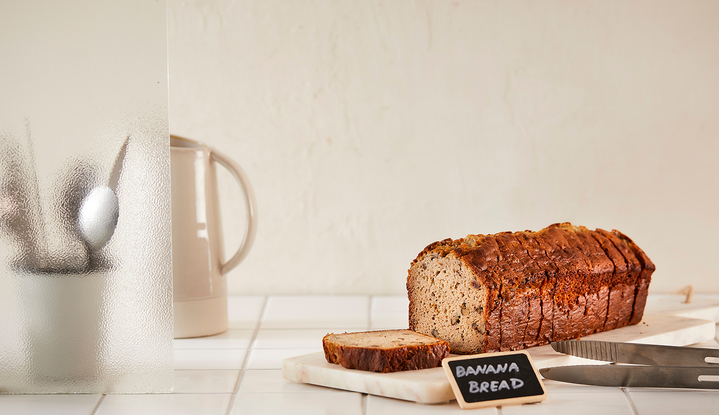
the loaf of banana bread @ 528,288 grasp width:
107 millimetres
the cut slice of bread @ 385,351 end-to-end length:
108 millimetres
